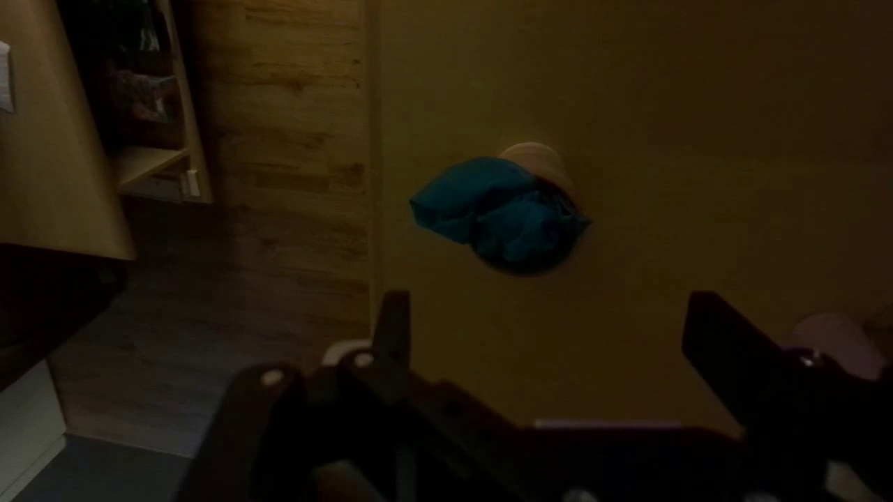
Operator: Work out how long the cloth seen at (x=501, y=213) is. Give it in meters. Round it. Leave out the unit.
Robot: 0.13
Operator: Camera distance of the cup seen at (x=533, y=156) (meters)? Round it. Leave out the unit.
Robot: 0.49
